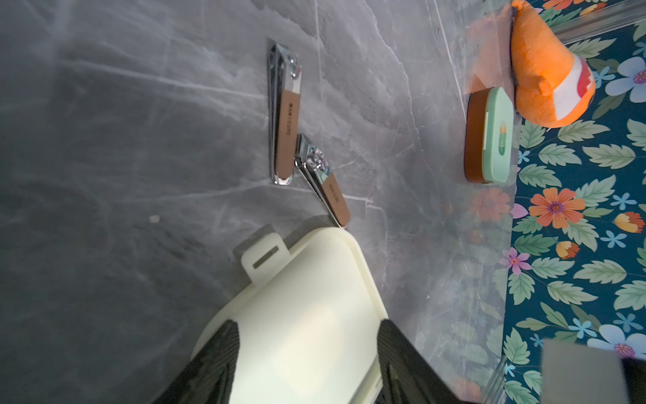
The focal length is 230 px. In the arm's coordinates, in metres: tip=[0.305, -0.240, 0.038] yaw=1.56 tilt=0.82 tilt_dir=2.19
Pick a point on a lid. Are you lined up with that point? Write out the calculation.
Lid: at (303, 279)
Where the gripper would land if lowered straight down: (280, 309)
Offset right in the picture ≈ 0.015 m
Offset up in the picture ≈ 0.010 m
Picture right, in the arm's axes = (cos(yaw), sin(yaw)) = (cos(1.56), sin(1.56)) = (0.011, 1.000)
Picture up, in the arm's axes = (-sin(yaw), cos(yaw)) = (-1.000, 0.011)
Move = offset right × picture right + offset up × picture up = 0.015 × (0.011, 1.000) + 0.010 × (-1.000, 0.011) = (-0.010, 0.015) m
Target = tip + move = (0.305, -0.240) + (-0.010, 0.015) = (0.295, -0.225) m
Length of the move = √((-0.010)² + 0.015²) = 0.018 m
Lined up (within 0.02 m)? 0.018 < 0.02, so yes
